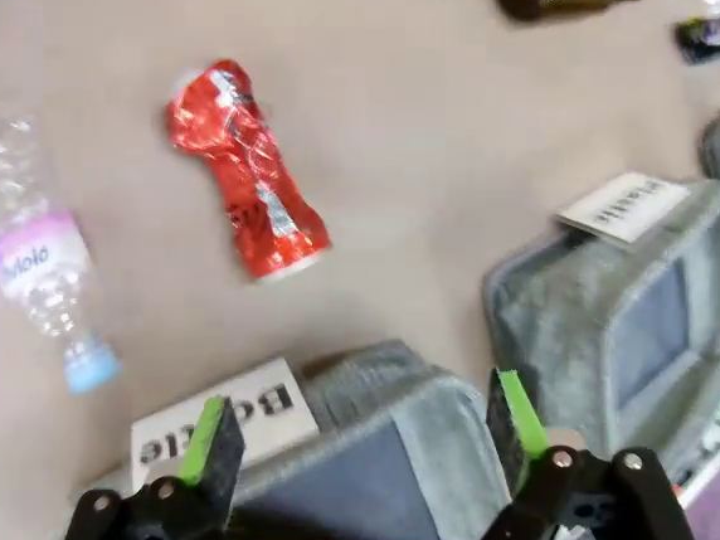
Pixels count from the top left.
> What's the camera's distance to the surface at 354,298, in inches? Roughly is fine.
12
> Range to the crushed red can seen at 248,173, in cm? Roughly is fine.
24
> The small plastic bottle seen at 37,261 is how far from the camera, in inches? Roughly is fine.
8
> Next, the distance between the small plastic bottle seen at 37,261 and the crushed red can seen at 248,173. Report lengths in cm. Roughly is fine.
12
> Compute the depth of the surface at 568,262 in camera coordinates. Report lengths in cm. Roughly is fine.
30
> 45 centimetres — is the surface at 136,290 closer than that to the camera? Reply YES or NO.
YES
